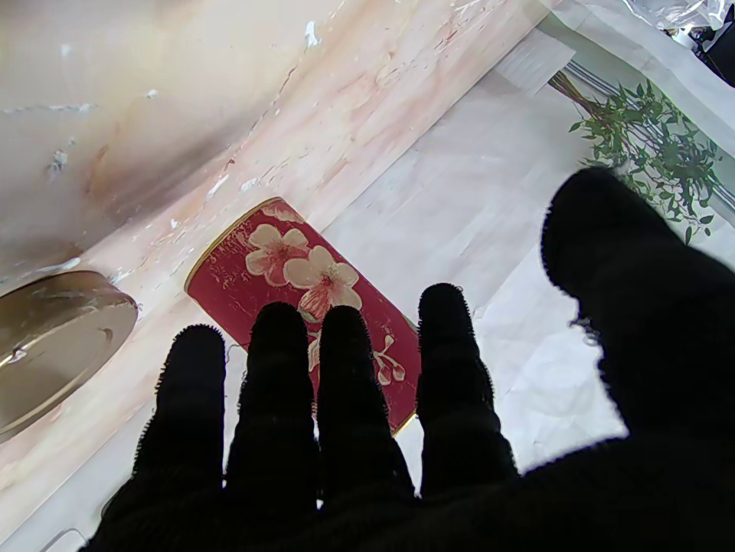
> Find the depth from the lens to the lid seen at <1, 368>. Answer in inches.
5.0 inches from the camera.
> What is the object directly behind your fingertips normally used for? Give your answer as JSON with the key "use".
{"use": "storing dry goods such as tea"}
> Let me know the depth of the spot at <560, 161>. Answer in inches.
Roughly 29.9 inches.
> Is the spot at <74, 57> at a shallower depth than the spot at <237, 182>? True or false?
true
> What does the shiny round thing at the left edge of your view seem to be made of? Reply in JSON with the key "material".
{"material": "metal"}
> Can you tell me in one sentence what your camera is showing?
My black, fabric-covered fingers are reaching over a red cylindrical tin with a pale flower design, with a round gold-brown lid to the left, a pinkish marbled surface, and leafy green stems at the upper right.
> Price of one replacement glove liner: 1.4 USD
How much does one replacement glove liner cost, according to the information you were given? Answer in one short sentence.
One replacement glove liner costs 1.4 USD.
